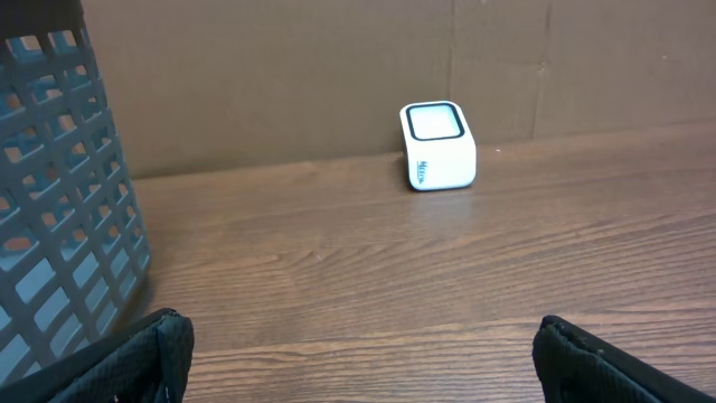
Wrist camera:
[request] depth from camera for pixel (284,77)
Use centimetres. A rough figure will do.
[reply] 58 centimetres.
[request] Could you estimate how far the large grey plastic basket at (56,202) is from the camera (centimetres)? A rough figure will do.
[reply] 22 centimetres.
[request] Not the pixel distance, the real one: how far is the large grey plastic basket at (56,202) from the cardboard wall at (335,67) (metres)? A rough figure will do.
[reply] 0.43 metres.
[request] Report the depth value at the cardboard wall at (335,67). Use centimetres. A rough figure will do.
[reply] 57 centimetres.
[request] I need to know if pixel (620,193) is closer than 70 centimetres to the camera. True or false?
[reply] True.
